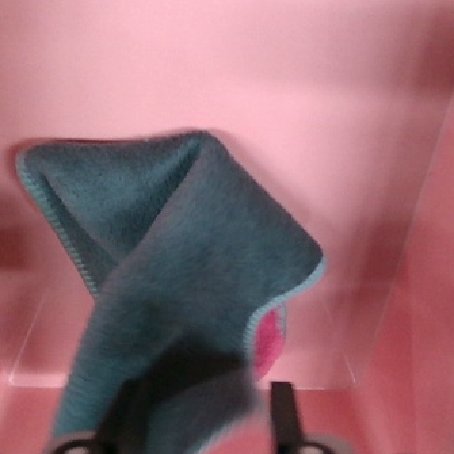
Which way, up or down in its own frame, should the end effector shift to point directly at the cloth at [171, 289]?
Up.
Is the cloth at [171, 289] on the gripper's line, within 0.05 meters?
Yes.
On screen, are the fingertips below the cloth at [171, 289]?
Yes.
